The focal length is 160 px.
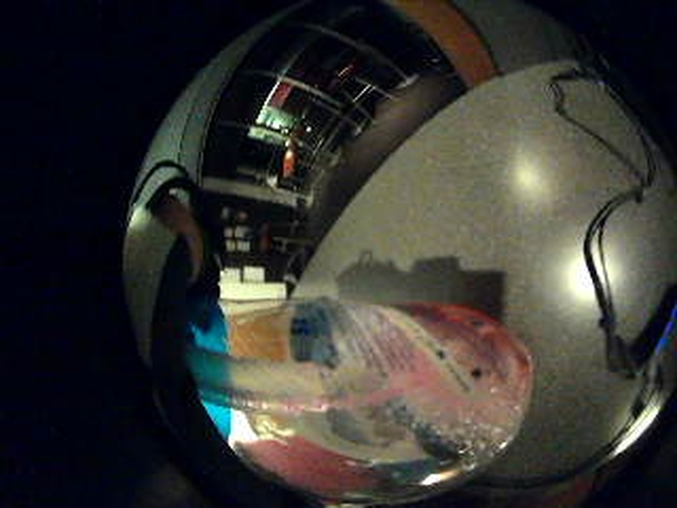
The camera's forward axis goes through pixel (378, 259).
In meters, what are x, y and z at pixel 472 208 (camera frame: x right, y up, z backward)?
(0.091, 0.050, -0.137)

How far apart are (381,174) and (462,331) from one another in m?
0.218

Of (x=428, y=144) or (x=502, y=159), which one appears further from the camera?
(x=428, y=144)

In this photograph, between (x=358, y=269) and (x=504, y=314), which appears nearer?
(x=504, y=314)

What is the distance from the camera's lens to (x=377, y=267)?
0.693ft

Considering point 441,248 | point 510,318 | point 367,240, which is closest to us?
point 510,318

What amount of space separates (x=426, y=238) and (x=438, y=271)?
0.039 metres

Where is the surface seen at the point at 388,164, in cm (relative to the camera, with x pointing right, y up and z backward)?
(1.3, 13.9, -21.0)

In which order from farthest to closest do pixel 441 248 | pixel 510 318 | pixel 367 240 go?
pixel 367 240, pixel 441 248, pixel 510 318

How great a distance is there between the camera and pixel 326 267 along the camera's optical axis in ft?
0.987

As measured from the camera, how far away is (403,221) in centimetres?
18.9

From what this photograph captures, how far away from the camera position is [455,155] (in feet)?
0.478

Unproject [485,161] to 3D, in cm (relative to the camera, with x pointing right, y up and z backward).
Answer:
(10.8, 9.9, -12.6)

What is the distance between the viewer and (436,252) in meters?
0.161

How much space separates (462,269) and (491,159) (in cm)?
11.7

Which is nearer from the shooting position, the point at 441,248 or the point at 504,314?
the point at 504,314

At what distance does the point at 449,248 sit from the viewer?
152mm

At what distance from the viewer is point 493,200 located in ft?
0.404

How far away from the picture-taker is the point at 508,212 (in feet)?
0.375

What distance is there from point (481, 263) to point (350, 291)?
18.8 centimetres

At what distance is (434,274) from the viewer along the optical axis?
16.2 cm

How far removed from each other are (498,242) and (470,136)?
12.3 centimetres
